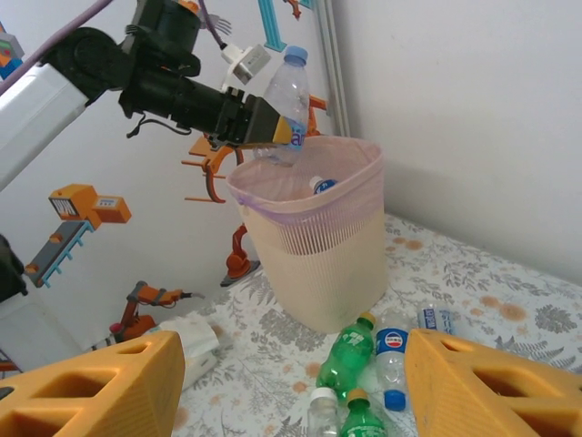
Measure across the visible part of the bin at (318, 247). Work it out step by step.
Actual span ≈ 24.3 cm
Edge pixels: (259, 258), (383, 204)
Apparent span = √((383 − 259)² + (258 − 204)²) = 135 px
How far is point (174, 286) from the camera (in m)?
0.866
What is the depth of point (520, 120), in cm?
64.8
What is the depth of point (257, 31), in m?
0.795
